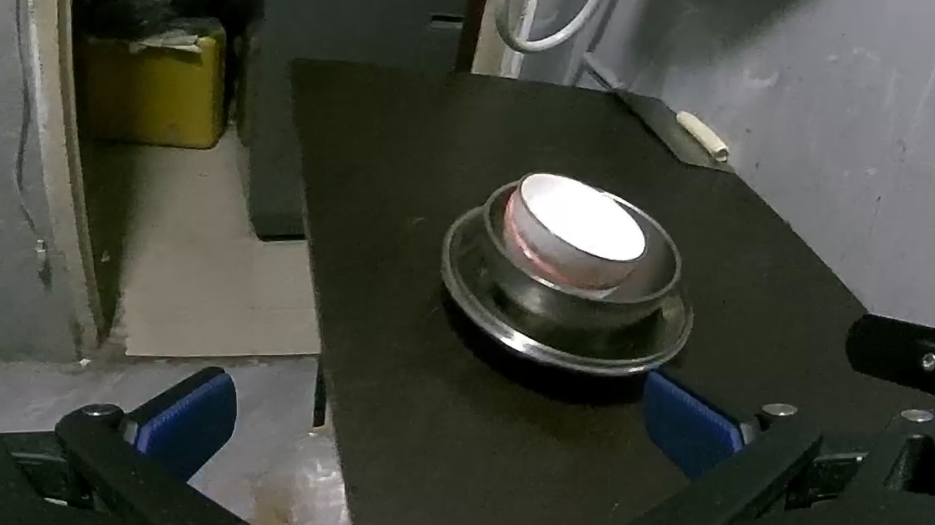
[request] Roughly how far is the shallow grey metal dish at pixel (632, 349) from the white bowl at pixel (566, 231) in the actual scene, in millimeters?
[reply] 81
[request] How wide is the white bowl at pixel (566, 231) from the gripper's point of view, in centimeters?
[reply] 8.5
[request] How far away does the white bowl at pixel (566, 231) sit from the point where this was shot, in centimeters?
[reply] 35.6
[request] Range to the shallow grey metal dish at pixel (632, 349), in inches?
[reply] 14.0
